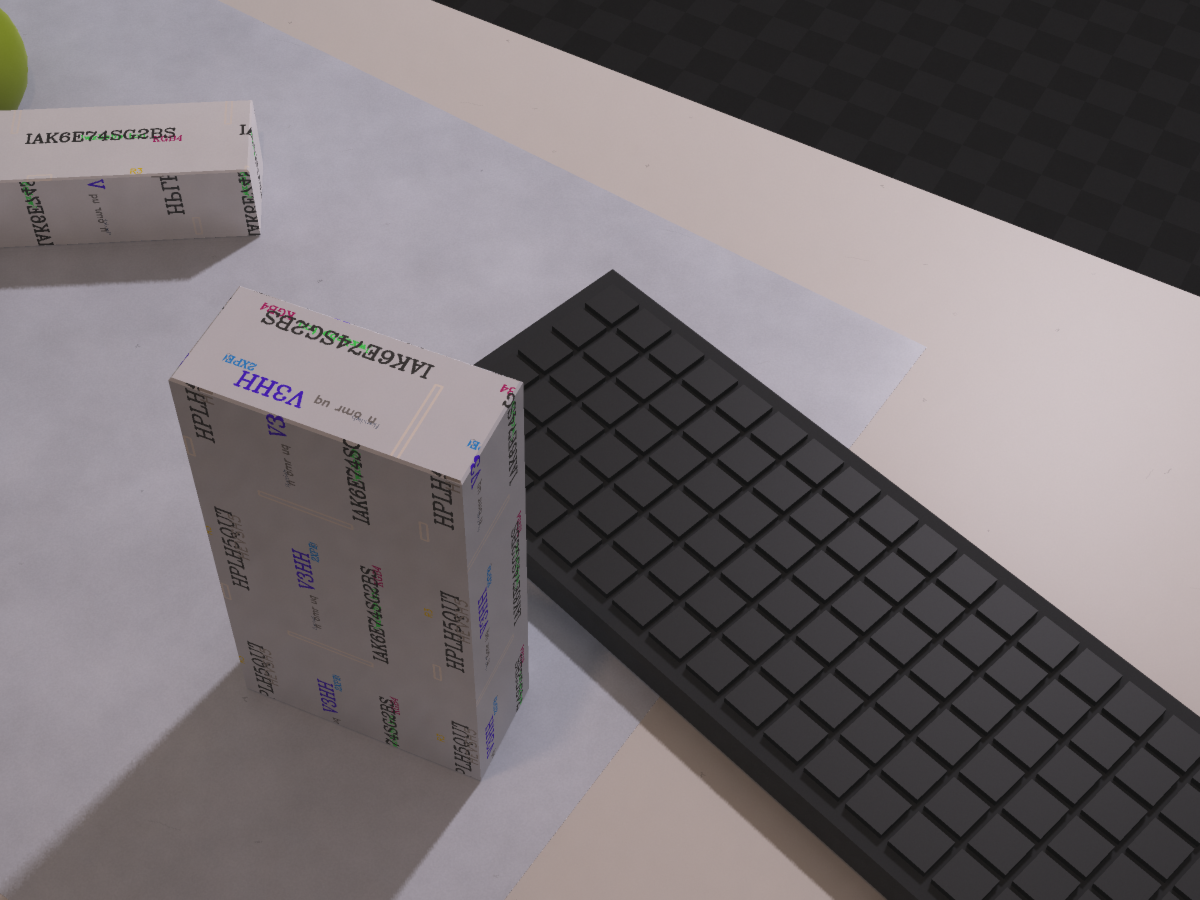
**Question:** For this image, determine the depth of the box @ (363,524).
**Answer:** about 541 mm

**Question:** Tell me how far into the scene the keyboard @ (838,627) sits, measured from the camera.
**Answer:** about 663 mm

**Question:** Range to the point at (790,803)?
**Answer:** about 629 mm

**Question:** If I'm looking through this camera, how far away is the point at (1190,816)?
**Answer:** about 619 mm

**Question:** Find the distance between the point at (310,563) and the camera.
**Answer:** about 572 mm

**Question:** Tell me the distance from the viewpoint to the point at (233,576).
**Answer:** about 600 mm

